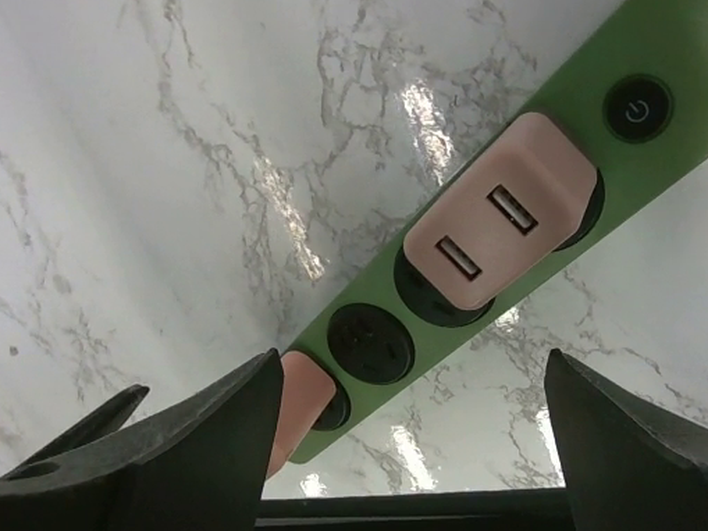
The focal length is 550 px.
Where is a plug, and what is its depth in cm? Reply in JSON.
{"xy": [519, 203], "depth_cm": 11.8}
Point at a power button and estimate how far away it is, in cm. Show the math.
Position in the image: (639, 100)
Edge pixels: (605, 109), (671, 109)
Apparent size = 671 − 605 = 66 px
Real size ≈ 1.6 cm
Depth = focal length × real size ÷ apparent size = 550 × 1.6 ÷ 66 = 13.3 cm
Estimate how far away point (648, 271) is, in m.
0.193
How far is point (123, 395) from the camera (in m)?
0.180
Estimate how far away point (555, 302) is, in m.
0.211
